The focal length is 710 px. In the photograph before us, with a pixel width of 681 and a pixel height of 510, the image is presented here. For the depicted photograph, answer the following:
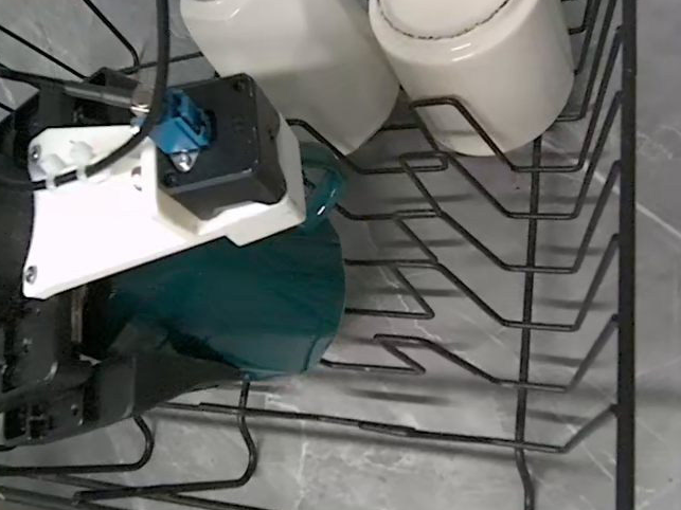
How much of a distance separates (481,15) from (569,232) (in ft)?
0.386

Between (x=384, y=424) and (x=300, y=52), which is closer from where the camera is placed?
(x=300, y=52)

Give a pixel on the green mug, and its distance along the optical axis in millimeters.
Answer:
(243,304), 281 millimeters

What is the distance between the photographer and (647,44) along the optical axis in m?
0.369

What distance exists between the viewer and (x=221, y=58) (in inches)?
13.24

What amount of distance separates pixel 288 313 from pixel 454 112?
0.116 meters

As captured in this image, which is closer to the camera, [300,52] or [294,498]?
[300,52]

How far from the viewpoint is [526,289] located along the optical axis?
1.138 ft

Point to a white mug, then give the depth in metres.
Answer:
[288,30], 0.328 metres

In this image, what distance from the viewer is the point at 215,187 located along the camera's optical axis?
0.211 m

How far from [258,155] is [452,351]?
18.5 centimetres

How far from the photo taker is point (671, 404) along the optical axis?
0.307m

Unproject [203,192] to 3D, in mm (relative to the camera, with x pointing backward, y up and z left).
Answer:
(-212, 18, 40)

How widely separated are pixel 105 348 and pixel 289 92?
0.157m

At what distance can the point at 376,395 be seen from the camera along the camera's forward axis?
0.372m

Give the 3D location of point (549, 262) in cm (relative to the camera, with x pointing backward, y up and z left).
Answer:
(-35.1, -0.3, -10.4)

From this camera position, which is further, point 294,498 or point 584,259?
point 294,498

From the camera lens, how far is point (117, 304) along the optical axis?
0.249 meters

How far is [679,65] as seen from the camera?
357 mm
